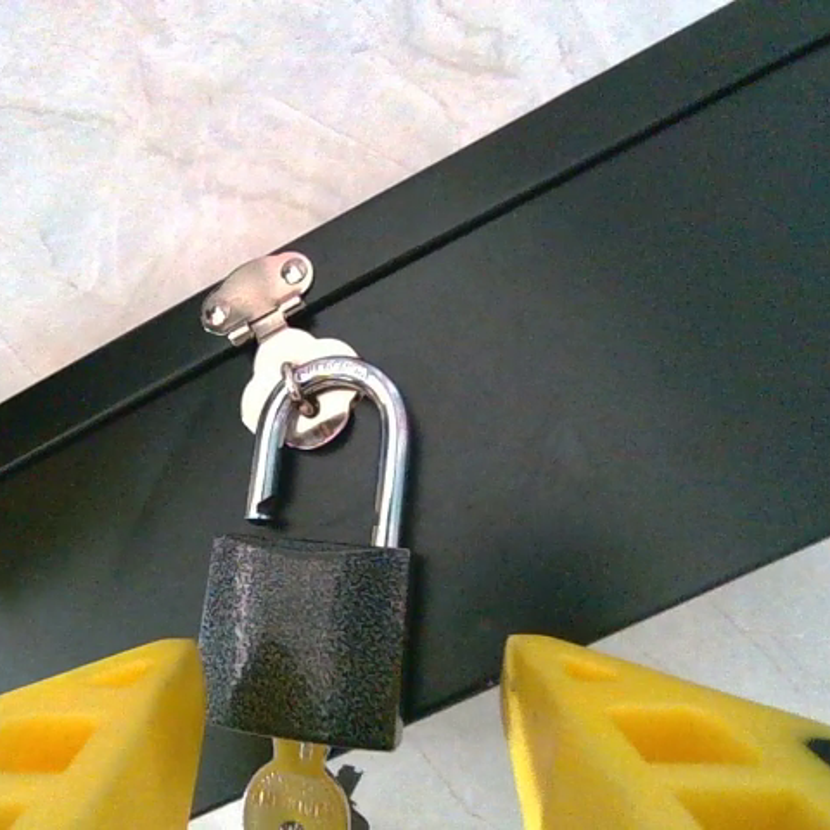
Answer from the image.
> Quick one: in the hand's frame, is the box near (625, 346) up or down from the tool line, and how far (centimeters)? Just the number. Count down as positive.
-3.4
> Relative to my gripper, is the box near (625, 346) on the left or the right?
right
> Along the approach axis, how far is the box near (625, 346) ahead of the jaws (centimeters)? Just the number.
3.8
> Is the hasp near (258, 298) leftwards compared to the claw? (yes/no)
Yes
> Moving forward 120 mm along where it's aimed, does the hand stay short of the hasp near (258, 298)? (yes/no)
No
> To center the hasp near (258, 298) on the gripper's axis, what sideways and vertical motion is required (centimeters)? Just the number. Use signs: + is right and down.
(-1.6, -3.7)
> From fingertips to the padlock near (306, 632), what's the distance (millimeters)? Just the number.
8
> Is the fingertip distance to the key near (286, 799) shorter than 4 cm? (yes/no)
Yes
